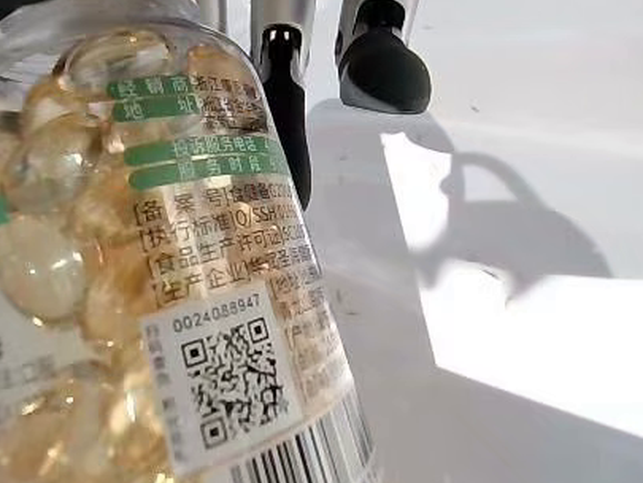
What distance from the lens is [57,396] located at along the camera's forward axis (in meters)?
0.07

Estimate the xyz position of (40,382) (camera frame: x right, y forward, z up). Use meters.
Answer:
(-0.039, 0.065, -0.020)

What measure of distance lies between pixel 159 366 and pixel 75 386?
0.46 inches

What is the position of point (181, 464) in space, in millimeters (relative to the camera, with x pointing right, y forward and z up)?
(-19, 68, -30)

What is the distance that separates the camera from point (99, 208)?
0.07m

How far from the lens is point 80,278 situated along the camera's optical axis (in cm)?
6.6

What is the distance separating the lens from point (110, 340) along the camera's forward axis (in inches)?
2.64

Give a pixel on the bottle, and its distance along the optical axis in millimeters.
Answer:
(140, 345), 68 millimeters

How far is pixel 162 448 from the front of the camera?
2.65 inches

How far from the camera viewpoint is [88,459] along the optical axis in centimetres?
6.5

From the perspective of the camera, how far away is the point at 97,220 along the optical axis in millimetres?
67

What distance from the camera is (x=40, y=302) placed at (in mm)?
65
